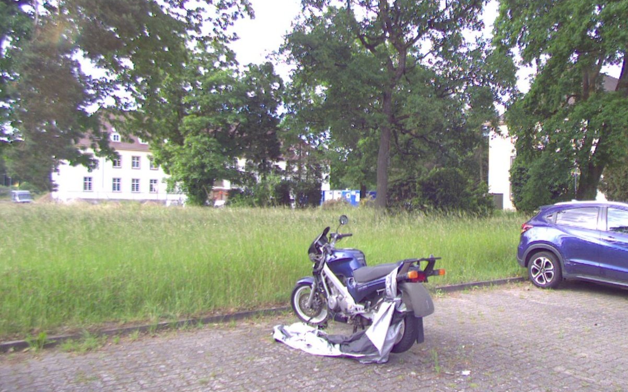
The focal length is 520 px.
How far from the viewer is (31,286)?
19.9 feet

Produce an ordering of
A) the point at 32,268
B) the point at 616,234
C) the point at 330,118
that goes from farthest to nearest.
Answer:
the point at 330,118
the point at 616,234
the point at 32,268

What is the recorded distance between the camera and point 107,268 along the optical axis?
6.89 meters

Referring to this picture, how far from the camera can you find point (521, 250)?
9277mm

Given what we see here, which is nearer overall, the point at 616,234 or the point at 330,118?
the point at 616,234

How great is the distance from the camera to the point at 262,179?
46.9 meters

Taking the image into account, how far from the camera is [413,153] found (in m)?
33.0

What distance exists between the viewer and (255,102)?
5182cm

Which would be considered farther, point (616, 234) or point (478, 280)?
point (478, 280)

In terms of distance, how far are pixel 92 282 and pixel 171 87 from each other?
159 ft

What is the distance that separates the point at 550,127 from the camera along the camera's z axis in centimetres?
2939

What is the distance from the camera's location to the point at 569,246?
8523 millimetres

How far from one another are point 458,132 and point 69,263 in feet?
84.9

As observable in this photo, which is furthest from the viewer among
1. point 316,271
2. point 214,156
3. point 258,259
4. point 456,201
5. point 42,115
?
point 214,156

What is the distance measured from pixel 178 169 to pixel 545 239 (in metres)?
43.5

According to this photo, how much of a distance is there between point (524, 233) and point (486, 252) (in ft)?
3.39

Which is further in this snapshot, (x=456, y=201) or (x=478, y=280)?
(x=456, y=201)

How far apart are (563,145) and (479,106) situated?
7379 mm

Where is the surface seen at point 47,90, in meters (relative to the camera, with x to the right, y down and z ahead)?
(-8.80, -3.39, 18.61)

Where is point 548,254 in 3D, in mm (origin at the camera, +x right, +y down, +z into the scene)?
(4222, 1014, 8886)

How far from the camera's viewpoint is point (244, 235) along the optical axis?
7530 mm

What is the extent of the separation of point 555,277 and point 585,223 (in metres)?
1.10

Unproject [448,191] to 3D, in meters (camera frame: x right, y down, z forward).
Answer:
(8.57, -0.29, 32.27)
